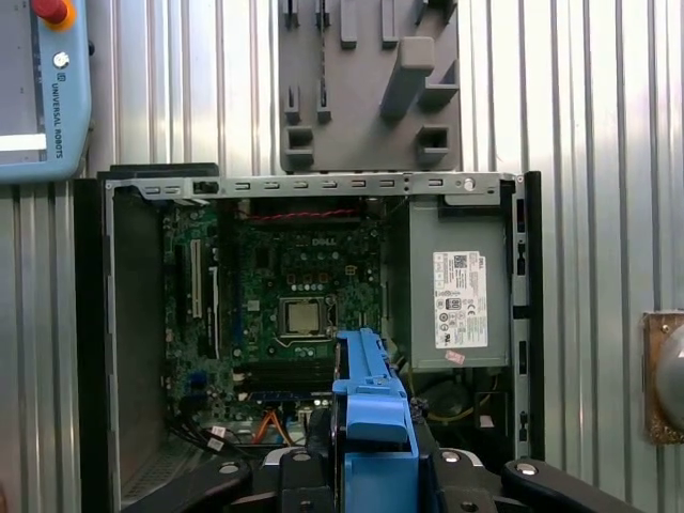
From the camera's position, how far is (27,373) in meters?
0.486

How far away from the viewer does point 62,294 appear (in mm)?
486

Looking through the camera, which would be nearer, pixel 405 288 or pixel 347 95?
pixel 405 288

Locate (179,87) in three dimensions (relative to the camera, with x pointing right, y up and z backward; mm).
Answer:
(-190, 203, -488)

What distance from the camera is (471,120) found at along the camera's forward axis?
1.634 ft

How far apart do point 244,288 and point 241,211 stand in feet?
0.283

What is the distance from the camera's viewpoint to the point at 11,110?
0.454 metres

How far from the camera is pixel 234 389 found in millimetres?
458

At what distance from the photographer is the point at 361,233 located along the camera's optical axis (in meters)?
0.478

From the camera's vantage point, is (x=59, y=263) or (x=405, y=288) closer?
(x=405, y=288)

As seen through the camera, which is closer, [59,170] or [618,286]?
[59,170]

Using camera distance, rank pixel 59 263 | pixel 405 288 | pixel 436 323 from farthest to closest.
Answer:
pixel 59 263, pixel 405 288, pixel 436 323

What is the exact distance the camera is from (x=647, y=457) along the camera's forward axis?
1.652ft

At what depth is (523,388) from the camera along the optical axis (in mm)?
331

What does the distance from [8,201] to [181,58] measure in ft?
0.854

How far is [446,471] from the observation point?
0.104m

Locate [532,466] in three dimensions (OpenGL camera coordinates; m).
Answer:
(0.048, -0.052, -0.106)

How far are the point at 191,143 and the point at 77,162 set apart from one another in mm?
121

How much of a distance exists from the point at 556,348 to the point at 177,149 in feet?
1.655

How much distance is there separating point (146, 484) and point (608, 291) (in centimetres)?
53.8

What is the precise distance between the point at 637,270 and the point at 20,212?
732 mm

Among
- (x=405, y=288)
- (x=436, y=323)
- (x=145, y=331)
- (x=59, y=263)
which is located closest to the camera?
(x=436, y=323)

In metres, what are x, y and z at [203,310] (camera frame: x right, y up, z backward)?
(-0.153, -0.054, -0.467)
